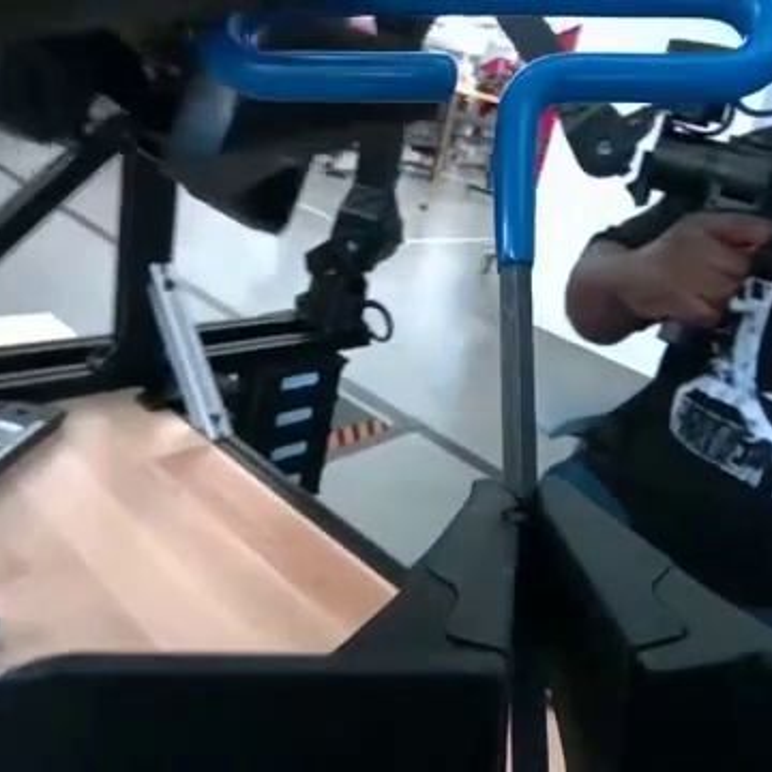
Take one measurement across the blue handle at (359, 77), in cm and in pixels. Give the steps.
Physical span ≈ 4.1 cm
Opposite edges: (199, 48), (450, 94)
Span in pixels = √((450 - 199)² + (94 - 48)²) = 255 px
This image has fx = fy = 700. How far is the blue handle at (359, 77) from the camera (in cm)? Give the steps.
Distance from the camera = focal length × physical span / span in pixels = 700 × 4.1 / 255 = 11.3 cm
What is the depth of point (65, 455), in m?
0.492
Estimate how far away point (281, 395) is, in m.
0.732
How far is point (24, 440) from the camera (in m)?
0.477
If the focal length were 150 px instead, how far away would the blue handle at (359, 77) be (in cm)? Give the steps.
Distance from the camera = focal length × physical span / span in pixels = 150 × 4.1 / 255 = 2.4 cm
